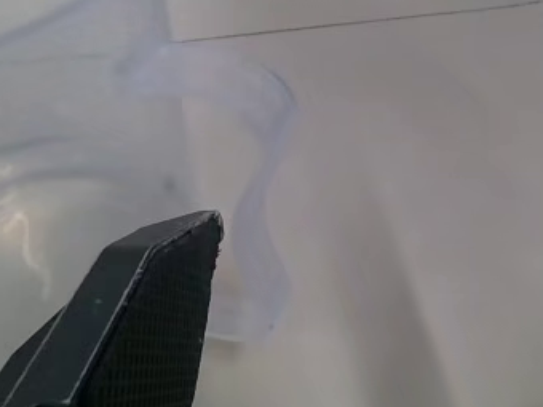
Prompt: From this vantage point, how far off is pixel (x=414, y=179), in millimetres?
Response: About 217 mm from the camera.

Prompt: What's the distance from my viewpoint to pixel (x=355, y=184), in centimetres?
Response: Looks like 21.6 cm.

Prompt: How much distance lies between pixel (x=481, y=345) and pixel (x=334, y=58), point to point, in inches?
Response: It comes to 5.8 in.

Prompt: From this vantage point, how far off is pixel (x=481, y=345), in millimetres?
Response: Somewhere near 174 mm.

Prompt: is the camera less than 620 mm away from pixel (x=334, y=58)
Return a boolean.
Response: true

